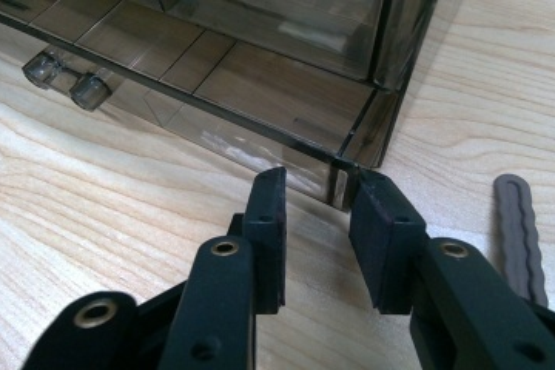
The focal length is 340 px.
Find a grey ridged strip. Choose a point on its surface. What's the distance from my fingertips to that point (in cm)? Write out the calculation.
Where the fingertips would meet: at (318, 204), depth ≈ 11.2 cm
Grey ridged strip: at (523, 258), depth ≈ 10.0 cm
Forward = object depth − fingertip depth = 10.0 − 11.2 = -1.2 cm
Right of the fingertips ≈ 6.1 cm
Down from the fingertips ≈ 1.6 cm
Straight-line distance = √(forward² + right² + down²) = √((-1.2)² + 6.1² + 1.6²) = 6.4 cm
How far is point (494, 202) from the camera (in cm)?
11.4
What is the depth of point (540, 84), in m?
0.14
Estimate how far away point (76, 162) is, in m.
0.13
